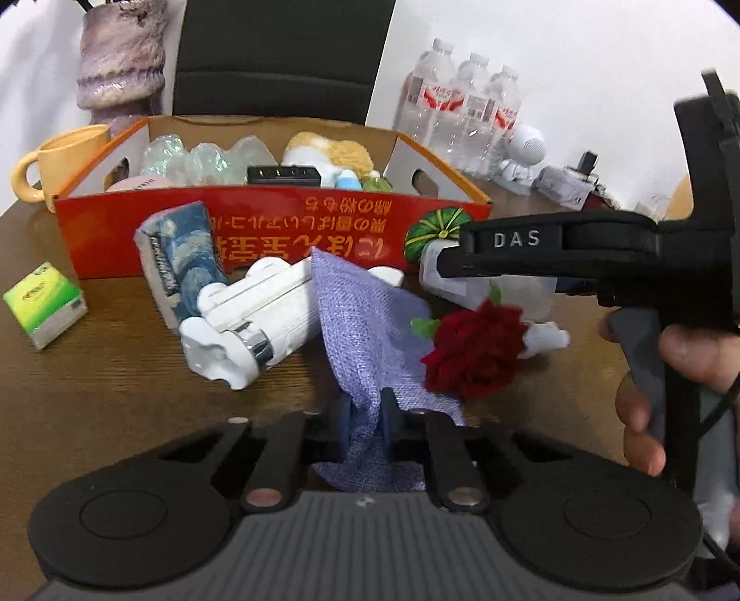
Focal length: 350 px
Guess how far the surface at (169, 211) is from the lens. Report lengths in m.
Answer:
0.16
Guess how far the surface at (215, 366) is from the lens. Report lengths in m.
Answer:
0.16
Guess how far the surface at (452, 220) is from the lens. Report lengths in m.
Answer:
0.25
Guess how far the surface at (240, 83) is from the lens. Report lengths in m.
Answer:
0.33
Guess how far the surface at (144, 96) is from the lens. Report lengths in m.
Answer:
0.30
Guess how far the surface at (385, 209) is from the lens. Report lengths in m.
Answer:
0.22
